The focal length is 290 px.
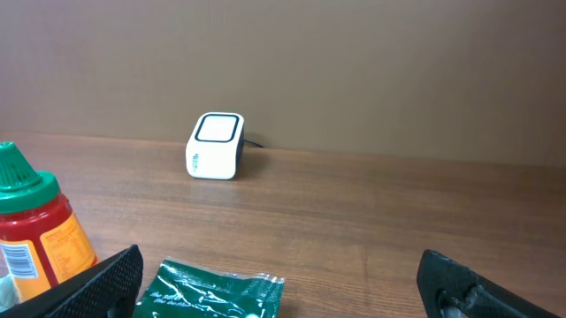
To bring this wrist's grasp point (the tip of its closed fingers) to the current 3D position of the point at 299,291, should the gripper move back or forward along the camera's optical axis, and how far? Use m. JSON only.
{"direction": "forward", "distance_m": 0.209}

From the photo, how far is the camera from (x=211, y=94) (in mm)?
608

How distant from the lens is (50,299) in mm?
61

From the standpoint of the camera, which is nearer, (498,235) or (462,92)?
(498,235)

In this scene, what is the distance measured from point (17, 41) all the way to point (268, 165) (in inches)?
23.50

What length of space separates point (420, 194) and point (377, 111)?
19.0 cm

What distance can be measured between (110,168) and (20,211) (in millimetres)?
385

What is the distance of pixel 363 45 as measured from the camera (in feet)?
1.745

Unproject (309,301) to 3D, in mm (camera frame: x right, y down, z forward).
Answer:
(29, 147, 292)

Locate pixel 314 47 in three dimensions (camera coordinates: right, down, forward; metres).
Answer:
(0.064, -0.210, 0.543)

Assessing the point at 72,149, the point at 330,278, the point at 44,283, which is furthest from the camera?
the point at 72,149

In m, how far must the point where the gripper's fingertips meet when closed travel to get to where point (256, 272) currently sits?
0.251

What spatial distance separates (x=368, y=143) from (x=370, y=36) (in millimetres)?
214

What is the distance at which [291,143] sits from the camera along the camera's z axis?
25.05 inches

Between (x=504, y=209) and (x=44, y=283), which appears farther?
(x=504, y=209)

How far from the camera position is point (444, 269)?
80mm

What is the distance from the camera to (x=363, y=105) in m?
0.581

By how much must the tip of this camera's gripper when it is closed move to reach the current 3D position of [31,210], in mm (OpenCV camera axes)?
(-168, 1, 97)

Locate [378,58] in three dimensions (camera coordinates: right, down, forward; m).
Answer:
(0.184, -0.187, 0.539)

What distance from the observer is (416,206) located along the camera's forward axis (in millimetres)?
453

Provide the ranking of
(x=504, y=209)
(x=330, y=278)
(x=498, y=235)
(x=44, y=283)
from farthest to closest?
(x=504, y=209)
(x=498, y=235)
(x=330, y=278)
(x=44, y=283)

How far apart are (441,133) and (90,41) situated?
0.749m

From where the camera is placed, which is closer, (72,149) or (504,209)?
(504,209)

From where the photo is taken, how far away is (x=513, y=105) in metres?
0.548

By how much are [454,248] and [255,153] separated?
0.398 metres

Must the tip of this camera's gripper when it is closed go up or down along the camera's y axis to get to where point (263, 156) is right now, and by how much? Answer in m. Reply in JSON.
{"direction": "up", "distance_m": 0.037}

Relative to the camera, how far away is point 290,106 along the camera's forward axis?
0.599 m
